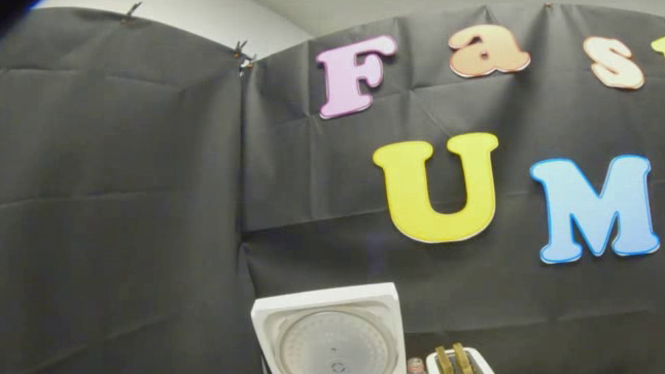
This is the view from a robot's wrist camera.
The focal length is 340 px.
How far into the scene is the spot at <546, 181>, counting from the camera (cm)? 76.9 centimeters.
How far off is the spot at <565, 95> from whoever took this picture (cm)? Somewhere near 77.8 centimeters.
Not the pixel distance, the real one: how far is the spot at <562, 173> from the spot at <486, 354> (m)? It's about 0.639 meters.
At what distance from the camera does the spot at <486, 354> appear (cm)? About 74.2 centimeters.
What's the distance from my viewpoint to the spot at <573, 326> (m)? Estimated at 0.647 meters.
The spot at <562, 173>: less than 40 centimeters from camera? No
